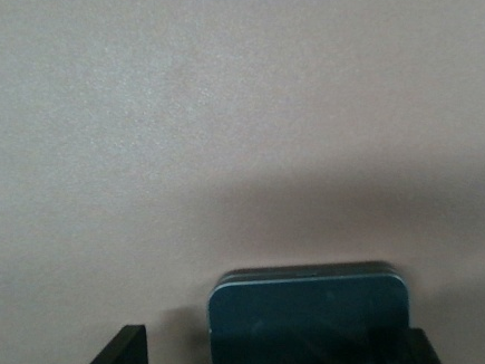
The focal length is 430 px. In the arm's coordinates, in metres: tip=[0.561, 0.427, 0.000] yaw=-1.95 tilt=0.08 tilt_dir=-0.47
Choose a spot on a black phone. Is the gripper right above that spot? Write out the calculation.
Black phone: pixel (309, 348)
Going straight down, the gripper lands at: (277, 338)
Offset right in the image: about 0.012 m
Offset up in the image: about -0.002 m
Image right, in the arm's axes = (cos(yaw), sin(yaw)) = (cos(-1.95), sin(-1.95)) = (-0.370, -0.929)
Image up, in the arm's axes = (-sin(yaw), cos(yaw)) = (0.929, -0.370)
Move = offset right * image right + offset up * image up = 0.012 * (-0.370, -0.929) + (-0.002) * (0.929, -0.370) = (-0.006, -0.010) m
New position = tip + move = (0.561, 0.427) + (-0.006, -0.010) = (0.555, 0.417) m
Distance to move = sqrt((-0.006)^2 + (-0.010)^2) = 0.012 m
Lined up (within 0.02 m)? 0.012 < 0.02, so yes
